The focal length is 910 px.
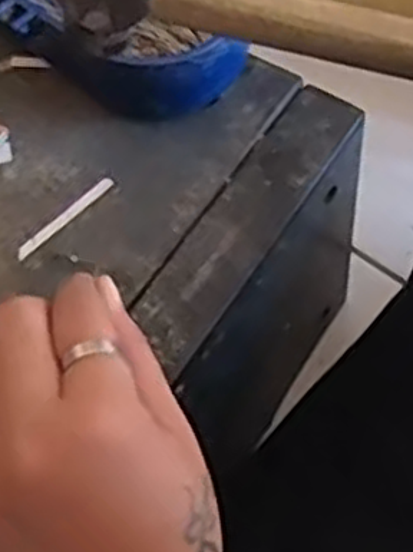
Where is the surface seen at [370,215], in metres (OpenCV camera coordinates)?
(0.109, -0.040, 0.603)

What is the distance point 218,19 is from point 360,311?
363 millimetres

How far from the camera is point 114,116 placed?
16.13 inches

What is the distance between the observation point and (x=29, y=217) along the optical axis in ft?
1.284

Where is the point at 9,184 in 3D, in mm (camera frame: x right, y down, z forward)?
(-85, -40, 400)

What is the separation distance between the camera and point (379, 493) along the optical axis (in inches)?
17.19

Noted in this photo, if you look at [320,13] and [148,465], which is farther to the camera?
[148,465]

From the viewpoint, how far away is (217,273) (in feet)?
1.216

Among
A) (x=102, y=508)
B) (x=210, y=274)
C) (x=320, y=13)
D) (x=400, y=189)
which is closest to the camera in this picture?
(x=320, y=13)

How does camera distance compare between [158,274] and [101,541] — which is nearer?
[101,541]

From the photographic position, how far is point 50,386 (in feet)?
0.885

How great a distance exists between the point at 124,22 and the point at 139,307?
0.492ft

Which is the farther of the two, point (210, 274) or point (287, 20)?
point (210, 274)

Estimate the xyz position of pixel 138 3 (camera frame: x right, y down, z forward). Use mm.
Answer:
(-18, -72, 237)

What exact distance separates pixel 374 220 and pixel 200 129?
0.232 metres

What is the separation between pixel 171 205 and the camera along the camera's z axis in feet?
1.271

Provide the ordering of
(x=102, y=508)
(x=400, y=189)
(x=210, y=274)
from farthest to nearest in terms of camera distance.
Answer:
(x=400, y=189) > (x=210, y=274) > (x=102, y=508)

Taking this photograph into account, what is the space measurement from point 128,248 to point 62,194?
1.59 inches

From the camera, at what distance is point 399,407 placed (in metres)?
0.436

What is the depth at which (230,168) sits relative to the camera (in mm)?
393

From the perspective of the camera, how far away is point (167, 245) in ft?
1.247

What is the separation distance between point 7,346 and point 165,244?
4.49 inches

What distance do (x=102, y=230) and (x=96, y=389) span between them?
129 mm
